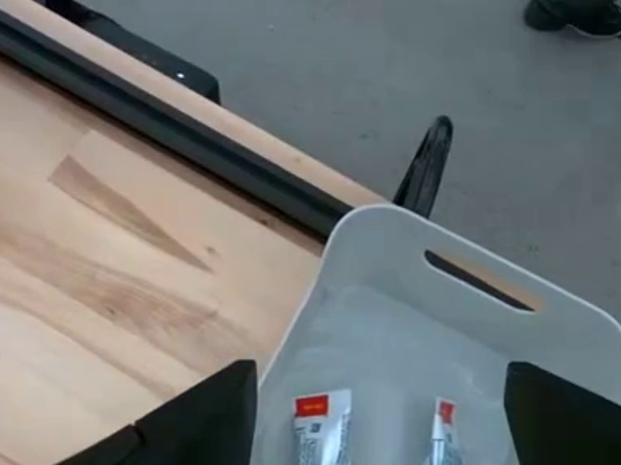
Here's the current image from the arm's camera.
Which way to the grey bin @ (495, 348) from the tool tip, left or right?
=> Right
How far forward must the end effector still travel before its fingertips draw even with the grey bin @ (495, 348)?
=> 0.16 metres
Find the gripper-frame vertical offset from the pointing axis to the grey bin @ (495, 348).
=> 0.07 metres down
